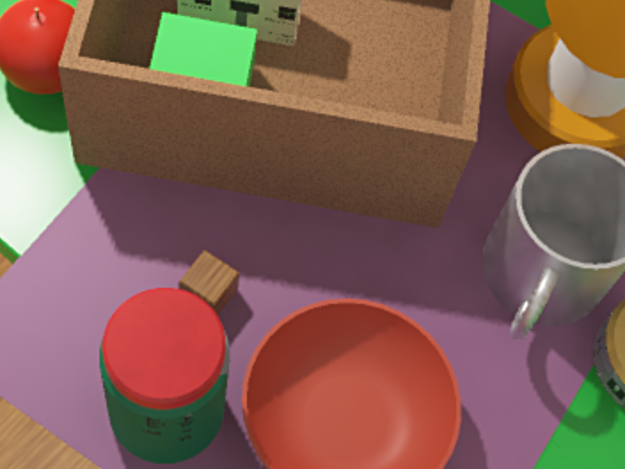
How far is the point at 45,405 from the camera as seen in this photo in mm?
743

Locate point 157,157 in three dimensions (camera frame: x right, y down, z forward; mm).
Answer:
(-106, -53, 797)

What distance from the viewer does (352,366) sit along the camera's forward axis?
2.528ft

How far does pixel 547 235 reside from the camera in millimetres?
829

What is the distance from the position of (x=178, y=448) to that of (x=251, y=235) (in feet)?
0.56

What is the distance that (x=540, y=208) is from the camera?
0.83 meters

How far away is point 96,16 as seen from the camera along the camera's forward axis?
75.6 centimetres

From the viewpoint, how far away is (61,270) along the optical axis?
30.88 inches

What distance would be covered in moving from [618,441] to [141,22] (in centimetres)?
45.3

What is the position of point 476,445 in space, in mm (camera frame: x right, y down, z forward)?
(106, 136, 760)

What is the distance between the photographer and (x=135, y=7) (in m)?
0.88

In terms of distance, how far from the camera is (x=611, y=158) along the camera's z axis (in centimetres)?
75.6

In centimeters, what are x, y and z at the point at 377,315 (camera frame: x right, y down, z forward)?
(4.2, 5.2, 75.8)

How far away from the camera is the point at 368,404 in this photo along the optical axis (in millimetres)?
761
